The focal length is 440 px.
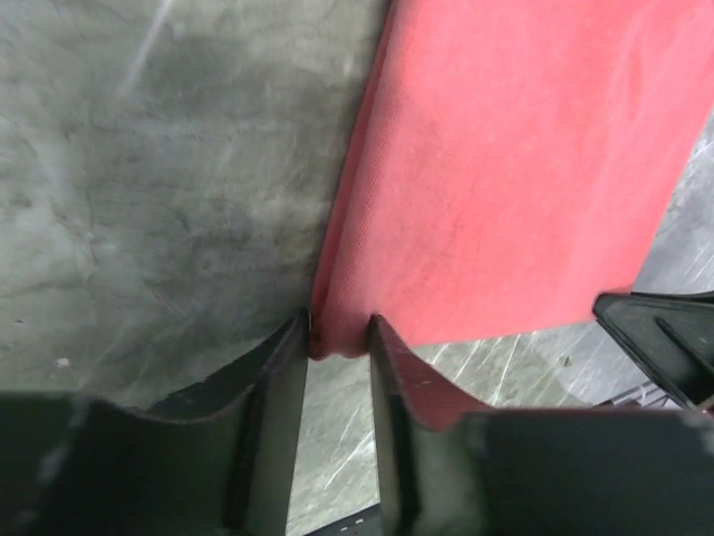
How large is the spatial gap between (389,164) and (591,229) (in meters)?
0.144

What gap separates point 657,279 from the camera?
381 millimetres

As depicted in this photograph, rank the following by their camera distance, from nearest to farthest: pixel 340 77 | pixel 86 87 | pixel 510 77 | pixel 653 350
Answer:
pixel 86 87, pixel 340 77, pixel 510 77, pixel 653 350

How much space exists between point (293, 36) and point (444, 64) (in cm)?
4.8

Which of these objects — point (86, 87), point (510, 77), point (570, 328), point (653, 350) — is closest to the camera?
point (86, 87)

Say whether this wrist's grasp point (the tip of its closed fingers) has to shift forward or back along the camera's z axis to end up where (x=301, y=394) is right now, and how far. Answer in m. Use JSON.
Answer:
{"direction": "back", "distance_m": 0.020}

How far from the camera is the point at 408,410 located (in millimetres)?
70

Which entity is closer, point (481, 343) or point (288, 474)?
point (288, 474)

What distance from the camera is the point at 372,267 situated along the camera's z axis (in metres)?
0.148

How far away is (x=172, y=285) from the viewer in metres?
0.119

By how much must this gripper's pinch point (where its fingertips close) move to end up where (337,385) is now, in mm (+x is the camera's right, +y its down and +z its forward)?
(-1, 30, 31)

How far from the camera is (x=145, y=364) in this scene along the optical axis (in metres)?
0.124

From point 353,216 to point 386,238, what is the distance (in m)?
0.016

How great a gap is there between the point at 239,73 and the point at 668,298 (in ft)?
0.979

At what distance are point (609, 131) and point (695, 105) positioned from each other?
0.088 meters

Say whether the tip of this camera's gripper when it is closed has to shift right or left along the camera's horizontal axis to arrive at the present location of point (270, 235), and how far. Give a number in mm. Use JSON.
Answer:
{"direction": "left", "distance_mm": 19}

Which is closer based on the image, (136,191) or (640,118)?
(136,191)

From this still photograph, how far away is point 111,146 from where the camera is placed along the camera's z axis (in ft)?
0.316

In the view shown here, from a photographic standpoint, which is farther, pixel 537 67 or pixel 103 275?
pixel 537 67

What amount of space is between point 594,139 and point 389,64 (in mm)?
118

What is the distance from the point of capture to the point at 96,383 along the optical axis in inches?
4.64

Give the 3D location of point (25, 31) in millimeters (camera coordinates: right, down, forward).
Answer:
(-61, -44, 81)

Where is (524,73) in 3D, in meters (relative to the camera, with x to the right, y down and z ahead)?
(0.059, -0.069, 0.151)

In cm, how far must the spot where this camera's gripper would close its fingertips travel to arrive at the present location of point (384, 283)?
2.2

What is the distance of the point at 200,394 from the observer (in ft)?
0.255

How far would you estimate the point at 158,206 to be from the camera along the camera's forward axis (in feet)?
0.354

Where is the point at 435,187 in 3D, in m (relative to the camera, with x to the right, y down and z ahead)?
(0.028, -0.029, 0.150)
